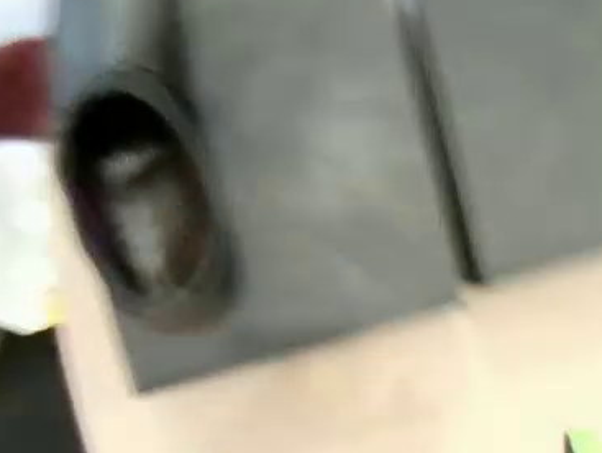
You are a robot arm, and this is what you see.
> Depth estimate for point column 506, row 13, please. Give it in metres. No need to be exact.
0.36 metres
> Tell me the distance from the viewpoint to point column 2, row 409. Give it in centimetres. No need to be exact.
89 centimetres
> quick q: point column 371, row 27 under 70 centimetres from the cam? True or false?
true
